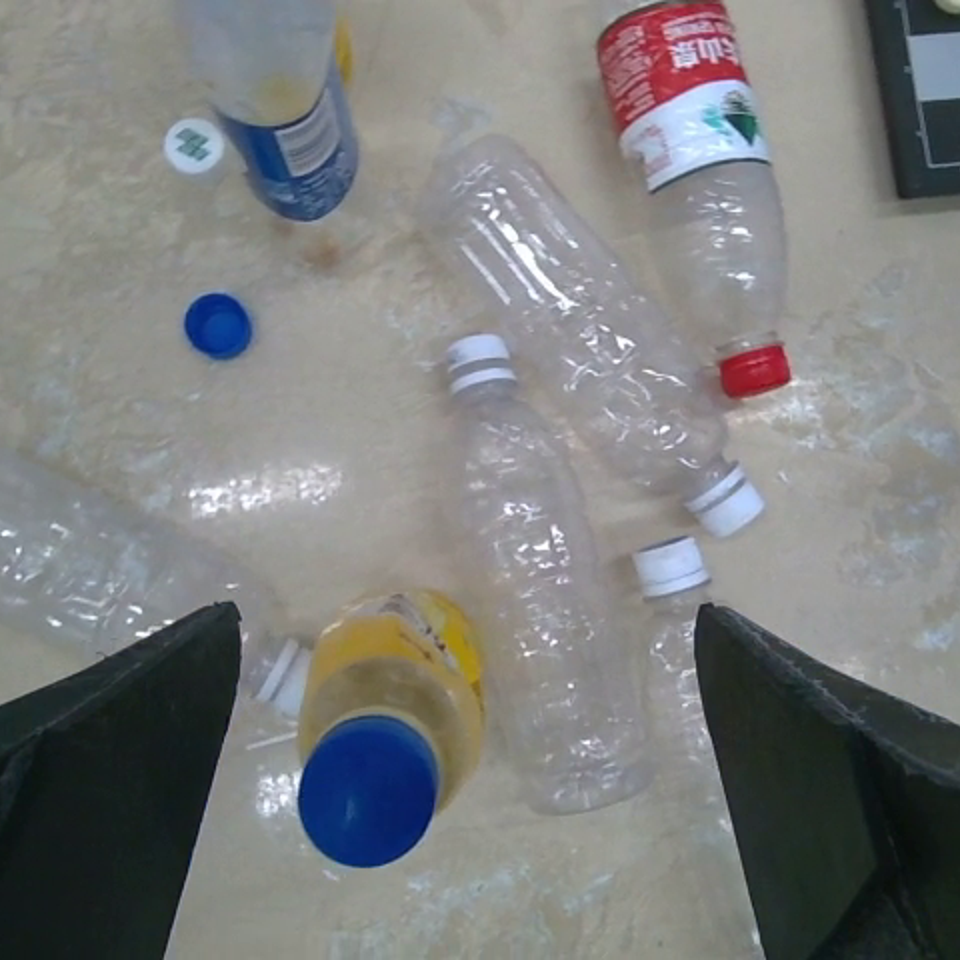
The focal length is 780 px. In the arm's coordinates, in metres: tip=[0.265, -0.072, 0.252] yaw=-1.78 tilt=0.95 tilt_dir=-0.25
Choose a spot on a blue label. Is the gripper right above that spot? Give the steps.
Blue label: at (303, 161)
Going straight down, the gripper lands at: (459, 587)
Offset right in the image ~ -0.059 m
Offset up in the image ~ 0.155 m
Image right, in the arm's axes = (cos(yaw), sin(yaw)) = (cos(-1.78), sin(-1.78)) = (-0.208, -0.978)
Image up, in the arm's axes = (-sin(yaw), cos(yaw)) = (0.978, -0.208)
Move = offset right * image right + offset up * image up = -0.059 * (-0.208, -0.978) + 0.155 * (0.978, -0.208) = (0.164, 0.025) m
Target = tip + move = (0.265, -0.072) + (0.164, 0.025) = (0.429, -0.047) m
Distance to move = sqrt(0.164**2 + 0.025**2) = 0.166 m
Lined up (within 0.02 m)? 0.166 >= 0.02, so no
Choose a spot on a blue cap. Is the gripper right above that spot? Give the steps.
Blue cap: at (369, 781)
Going straight down, the gripper lands at: (459, 587)
Offset right in the image ~ -0.020 m
Offset up in the image ~ -0.035 m
Image right, in the arm's axes = (cos(yaw), sin(yaw)) = (cos(-1.78), sin(-1.78)) = (-0.208, -0.978)
Image up, in the arm's axes = (-sin(yaw), cos(yaw)) = (0.978, -0.208)
Move = offset right * image right + offset up * image up = -0.020 * (-0.208, -0.978) + (-0.035) * (0.978, -0.208) = (-0.030, 0.027) m
Target = tip + move = (0.265, -0.072) + (-0.030, 0.027) = (0.235, -0.045) m
Distance to move = sqrt((-0.030)**2 + 0.027**2) = 0.040 m
Lined up (within 0.02 m)? 0.040 >= 0.02, so no
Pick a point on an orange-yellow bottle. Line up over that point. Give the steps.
Orange-yellow bottle: at (391, 711)
Going straight down, the gripper lands at: (459, 587)
Offset right in the image ~ -0.017 m
Offset up in the image ~ -0.024 m
Image right, in the arm's axes = (cos(yaw), sin(yaw)) = (cos(-1.78), sin(-1.78)) = (-0.208, -0.978)
Image up, in the arm's axes = (-sin(yaw), cos(yaw)) = (0.978, -0.208)
Move = offset right * image right + offset up * image up = -0.017 * (-0.208, -0.978) + (-0.024) * (0.978, -0.208) = (-0.020, 0.022) m
Target = tip + move = (0.265, -0.072) + (-0.020, 0.022) = (0.245, -0.050) m
Distance to move = sqrt((-0.020)**2 + 0.022**2) = 0.030 m
Lined up before the move (within 0.02 m)? 0.030 >= 0.02, so no
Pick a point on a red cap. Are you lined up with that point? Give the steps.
Red cap: at (757, 371)
Going straight down, the gripper lands at: (459, 587)
Offset right in the image ~ 0.136 m
Offset up in the image ~ 0.100 m
Image right, in the arm's axes = (cos(yaw), sin(yaw)) = (cos(-1.78), sin(-1.78)) = (-0.208, -0.978)
Image up, in the arm's axes = (-sin(yaw), cos(yaw)) = (0.978, -0.208)
Move = offset right * image right + offset up * image up = 0.136 * (-0.208, -0.978) + 0.100 * (0.978, -0.208) = (0.070, -0.154) m
Target = tip + move = (0.265, -0.072) + (0.070, -0.154) = (0.335, -0.226) m
Distance to move = sqrt(0.070**2 + (-0.154)**2) = 0.169 m
Lined up (within 0.02 m)? 0.169 >= 0.02, so no
